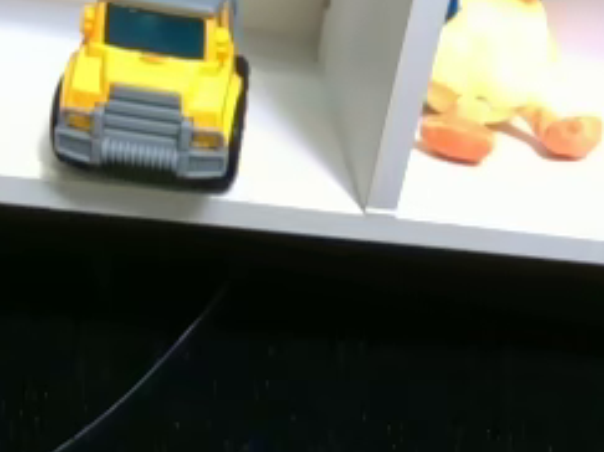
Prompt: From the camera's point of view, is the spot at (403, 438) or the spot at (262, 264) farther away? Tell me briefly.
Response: The farther one is the spot at (262, 264).

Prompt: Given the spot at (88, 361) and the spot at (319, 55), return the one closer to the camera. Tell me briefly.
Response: The nearer one is the spot at (88, 361).

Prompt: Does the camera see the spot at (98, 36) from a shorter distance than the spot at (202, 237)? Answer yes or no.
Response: Yes.

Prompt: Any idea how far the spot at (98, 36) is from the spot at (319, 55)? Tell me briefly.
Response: 19.0 cm

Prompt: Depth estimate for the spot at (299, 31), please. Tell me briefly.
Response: 47.1 cm or so.

